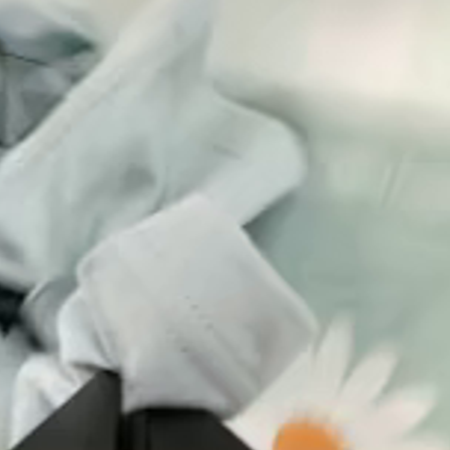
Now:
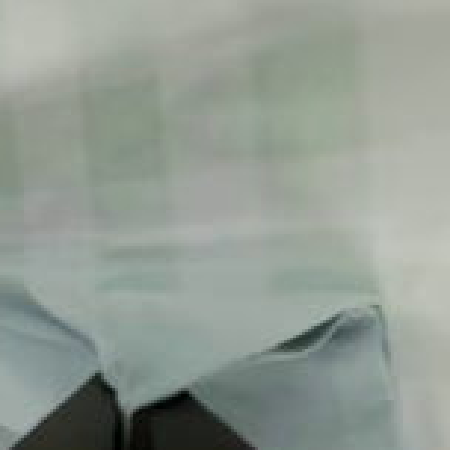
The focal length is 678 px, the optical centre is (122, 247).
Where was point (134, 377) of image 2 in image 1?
moved
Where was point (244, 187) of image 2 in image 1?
out of view
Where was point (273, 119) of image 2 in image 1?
out of view
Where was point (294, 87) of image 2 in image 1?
out of view
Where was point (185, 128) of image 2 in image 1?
out of view
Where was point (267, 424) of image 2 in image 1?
out of view
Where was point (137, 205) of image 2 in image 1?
out of view
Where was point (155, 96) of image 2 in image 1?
out of view
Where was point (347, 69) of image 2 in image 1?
out of view
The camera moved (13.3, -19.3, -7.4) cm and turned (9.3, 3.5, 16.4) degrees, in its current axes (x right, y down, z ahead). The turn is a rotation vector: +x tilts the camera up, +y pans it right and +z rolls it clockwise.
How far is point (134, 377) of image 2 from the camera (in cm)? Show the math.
In image 1: it moved, so can't triangulate
Depth ≈ 18.4 cm
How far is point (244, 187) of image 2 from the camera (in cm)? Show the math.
In image 1: out of view, so can't triangulate
Depth ≈ 25.7 cm
